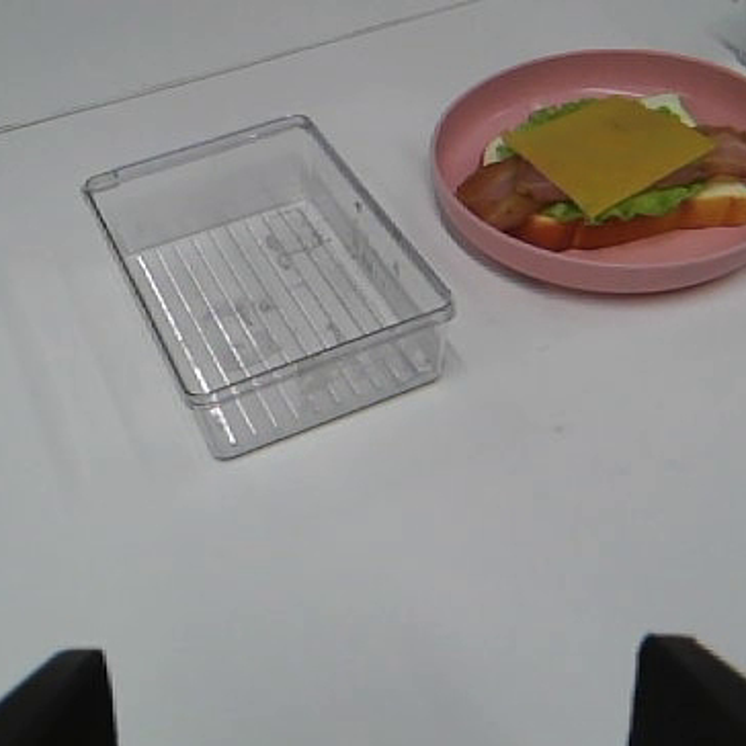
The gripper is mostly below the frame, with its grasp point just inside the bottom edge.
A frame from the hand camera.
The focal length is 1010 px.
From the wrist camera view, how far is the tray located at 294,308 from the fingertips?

~43.7 cm

